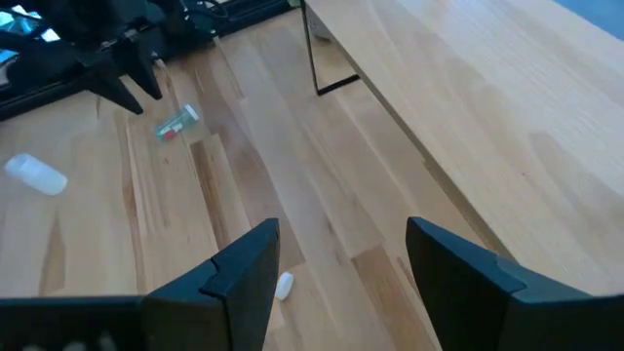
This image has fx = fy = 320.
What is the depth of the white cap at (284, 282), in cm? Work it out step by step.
Actual size ≈ 3.0 cm
Opposite edges: (279, 299), (288, 272)
Size in pixels = √((288 − 279)² + (299 − 272)²) = 28 px
Distance = focal length × actual size ÷ size in pixels = 320 × 3.0 ÷ 28 = 34.3 cm
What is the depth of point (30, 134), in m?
0.50
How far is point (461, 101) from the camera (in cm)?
24.5
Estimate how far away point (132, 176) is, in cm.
43.5
